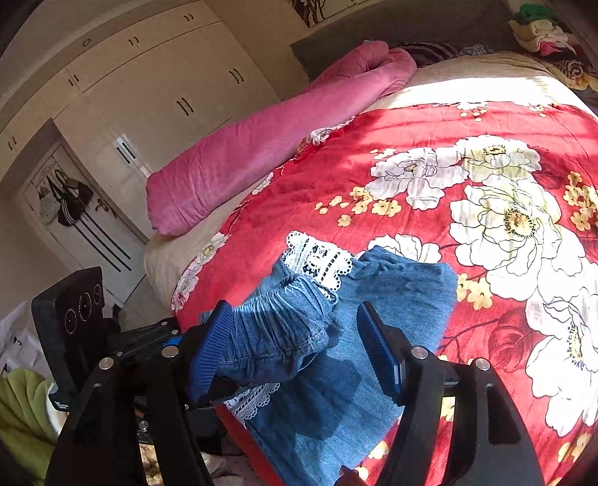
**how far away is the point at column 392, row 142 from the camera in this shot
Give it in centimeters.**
~42.0 cm

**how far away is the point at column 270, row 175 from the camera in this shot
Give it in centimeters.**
~61.8 cm

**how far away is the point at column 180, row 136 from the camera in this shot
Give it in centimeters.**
~202.7 cm

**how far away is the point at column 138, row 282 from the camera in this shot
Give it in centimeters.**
~243.6 cm

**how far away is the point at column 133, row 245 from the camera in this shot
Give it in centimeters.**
~235.3 cm

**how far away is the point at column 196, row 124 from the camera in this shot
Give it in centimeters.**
~210.8 cm

